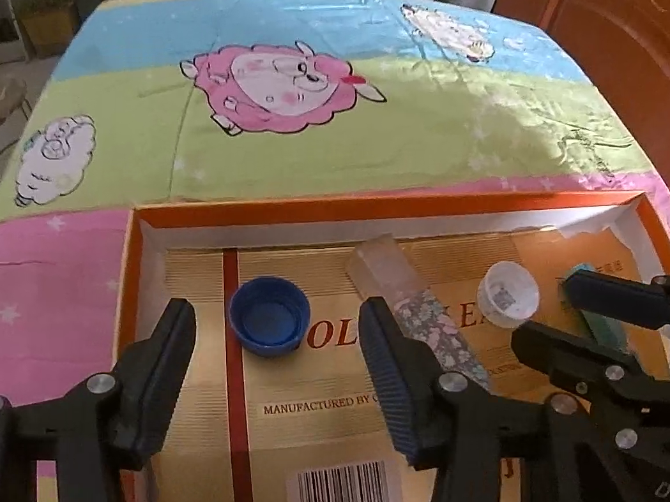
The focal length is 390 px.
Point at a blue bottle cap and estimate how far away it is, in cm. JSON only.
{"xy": [269, 316], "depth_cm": 14.9}
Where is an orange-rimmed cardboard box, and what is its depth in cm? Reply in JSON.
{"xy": [386, 203], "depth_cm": 15.7}
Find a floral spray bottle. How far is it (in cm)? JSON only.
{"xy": [418, 309], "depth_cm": 13.7}
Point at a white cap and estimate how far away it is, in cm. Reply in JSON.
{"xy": [509, 293], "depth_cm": 15.3}
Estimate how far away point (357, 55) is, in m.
0.28
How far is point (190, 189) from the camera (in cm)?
19.5
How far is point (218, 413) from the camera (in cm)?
12.7
